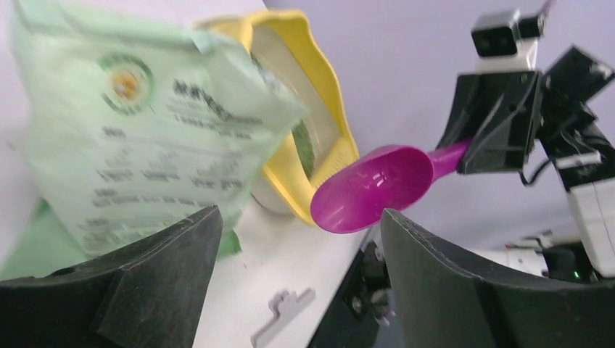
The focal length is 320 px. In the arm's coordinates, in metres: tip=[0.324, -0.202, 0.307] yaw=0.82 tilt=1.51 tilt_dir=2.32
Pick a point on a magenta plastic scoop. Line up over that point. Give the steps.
Magenta plastic scoop: pixel (385, 181)
Where the gripper would land: (102, 302)
Offset right in the picture ≈ 0.103 m
Offset up in the picture ≈ 0.070 m
Picture right, in the arm's axes = (cos(yaw), sin(yaw)) = (cos(0.82), sin(0.82)) = (0.682, 0.731)
Picture up, in the arm's axes = (-sin(yaw), cos(yaw)) = (-0.731, 0.682)
Move = offset right × picture right + offset up × picture up = 0.103 × (0.682, 0.731) + 0.070 × (-0.731, 0.682) = (0.019, 0.123) m
Target = tip + move = (0.324, -0.202) + (0.019, 0.123) = (0.343, -0.079) m
Length of the move = √(0.019² + 0.123²) = 0.124 m
Lined up already (within 0.02 m)? 0.124 ≥ 0.02, so no
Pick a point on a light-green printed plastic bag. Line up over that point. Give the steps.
Light-green printed plastic bag: pixel (163, 121)
Where the gripper would land: (102, 302)
Offset right in the picture ≈ -0.037 m, ignoring height (the point only appears right of the landing spot because of the viewpoint)
Offset up in the picture ≈ 0.131 m
Picture right, in the arm's axes = (cos(yaw), sin(yaw)) = (cos(0.82), sin(0.82)) = (0.682, 0.731)
Picture up, in the arm's axes = (-sin(yaw), cos(yaw)) = (-0.731, 0.682)
Move = offset right × picture right + offset up × picture up = -0.037 × (0.682, 0.731) + 0.131 × (-0.731, 0.682) = (-0.121, 0.062) m
Target = tip + move = (0.324, -0.202) + (-0.121, 0.062) = (0.203, -0.140) m
Length of the move = √((-0.121)² + 0.062²) = 0.136 m
Lined up already (within 0.02 m)? 0.136 ≥ 0.02, so no
